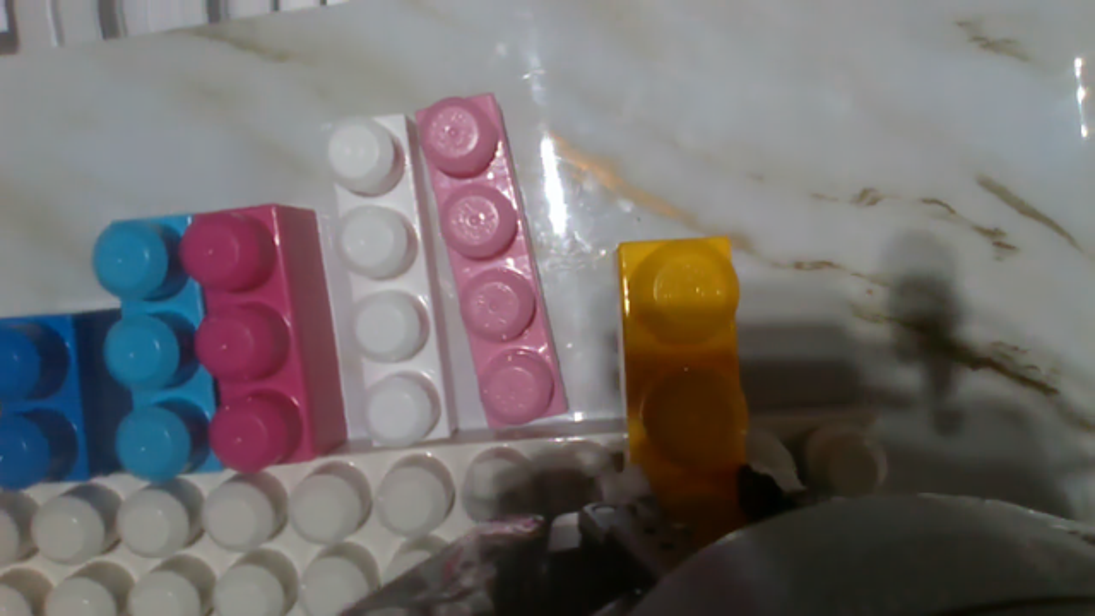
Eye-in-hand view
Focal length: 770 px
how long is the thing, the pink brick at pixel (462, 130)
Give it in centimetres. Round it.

I'd say 12 centimetres.

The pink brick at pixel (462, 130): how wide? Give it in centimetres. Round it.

Around 3 centimetres, I'd say.

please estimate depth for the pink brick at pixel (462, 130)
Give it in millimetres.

Depth: 277 millimetres.

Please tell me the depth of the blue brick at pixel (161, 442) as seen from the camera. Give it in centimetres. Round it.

It's roughly 26 centimetres from the lens.

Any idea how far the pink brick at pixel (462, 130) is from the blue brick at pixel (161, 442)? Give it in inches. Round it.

Estimated: 6 inches.

